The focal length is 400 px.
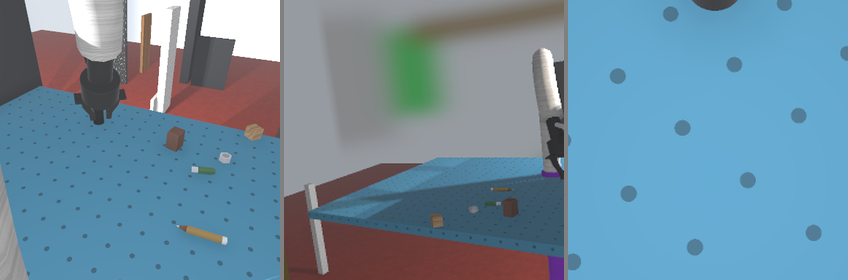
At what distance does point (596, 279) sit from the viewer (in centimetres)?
20.6

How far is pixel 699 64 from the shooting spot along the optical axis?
0.216 metres

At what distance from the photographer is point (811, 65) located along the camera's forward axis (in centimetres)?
21.6

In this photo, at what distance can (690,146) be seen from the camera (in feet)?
0.696

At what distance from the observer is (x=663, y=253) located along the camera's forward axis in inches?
8.15

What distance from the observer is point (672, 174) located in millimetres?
211

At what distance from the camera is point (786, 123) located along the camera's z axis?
213 mm
